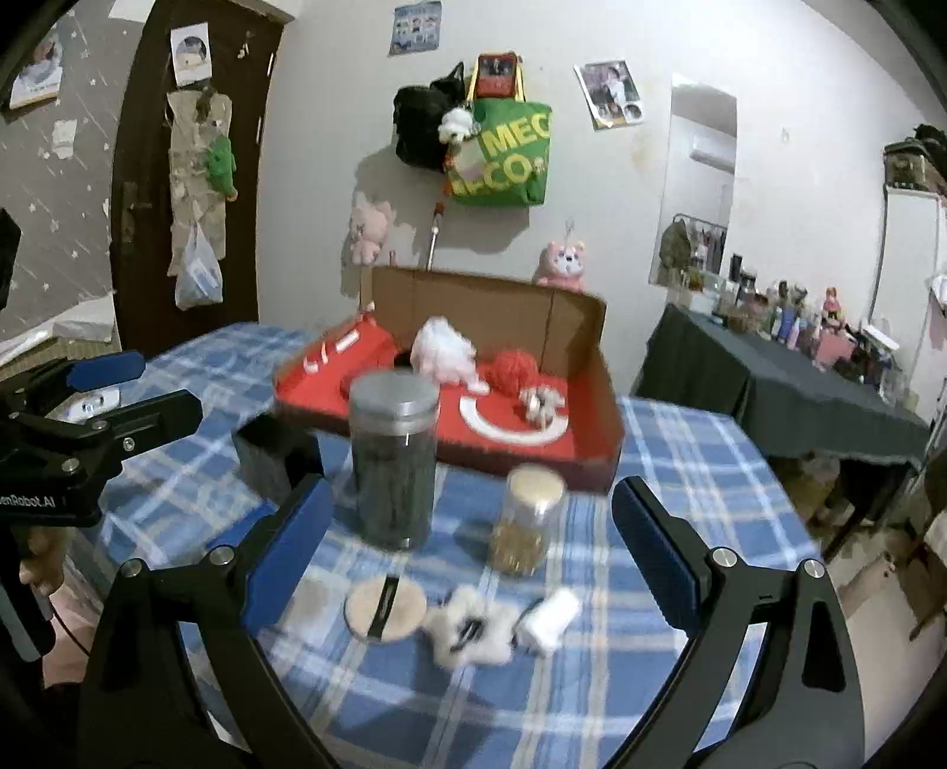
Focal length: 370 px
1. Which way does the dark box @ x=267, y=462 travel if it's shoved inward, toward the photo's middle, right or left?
Right
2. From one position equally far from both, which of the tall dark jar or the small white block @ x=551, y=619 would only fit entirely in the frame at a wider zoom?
The tall dark jar
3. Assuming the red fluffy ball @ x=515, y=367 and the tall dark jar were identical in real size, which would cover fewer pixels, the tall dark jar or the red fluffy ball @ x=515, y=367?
The red fluffy ball
